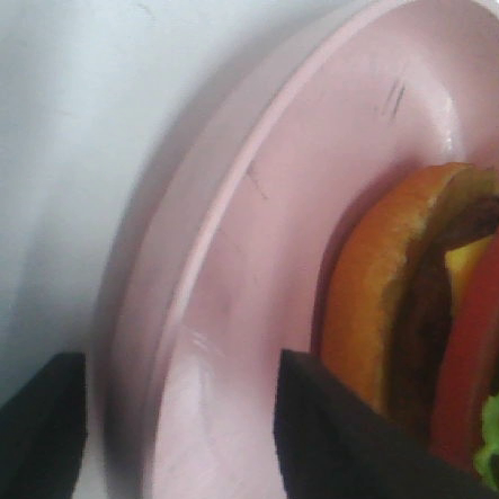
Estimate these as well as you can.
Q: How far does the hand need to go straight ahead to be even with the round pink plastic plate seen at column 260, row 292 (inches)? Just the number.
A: 1.6
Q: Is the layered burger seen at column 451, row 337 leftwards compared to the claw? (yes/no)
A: No
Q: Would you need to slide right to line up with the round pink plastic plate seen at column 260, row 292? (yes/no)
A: Yes
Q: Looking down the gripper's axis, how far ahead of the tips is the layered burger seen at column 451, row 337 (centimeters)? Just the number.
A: 2.3
